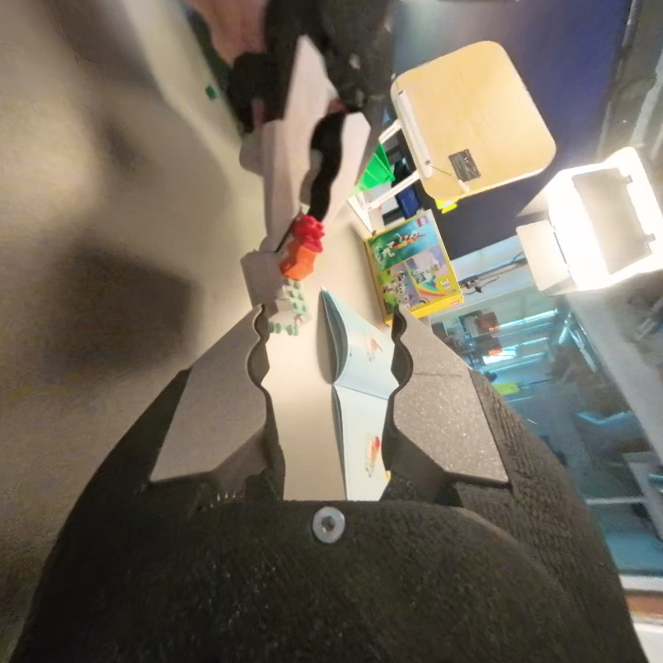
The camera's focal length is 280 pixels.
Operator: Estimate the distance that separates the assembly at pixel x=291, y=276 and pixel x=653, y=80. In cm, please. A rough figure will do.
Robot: 207 cm
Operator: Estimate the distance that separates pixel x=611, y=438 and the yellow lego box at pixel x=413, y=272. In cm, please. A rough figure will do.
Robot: 584 cm
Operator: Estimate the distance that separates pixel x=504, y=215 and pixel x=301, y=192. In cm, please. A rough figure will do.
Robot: 227 cm
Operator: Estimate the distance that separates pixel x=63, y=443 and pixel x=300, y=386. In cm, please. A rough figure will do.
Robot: 15 cm
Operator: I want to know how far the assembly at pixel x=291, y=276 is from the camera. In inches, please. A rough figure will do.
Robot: 7 in
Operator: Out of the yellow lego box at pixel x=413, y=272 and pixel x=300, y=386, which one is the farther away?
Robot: the yellow lego box at pixel x=413, y=272
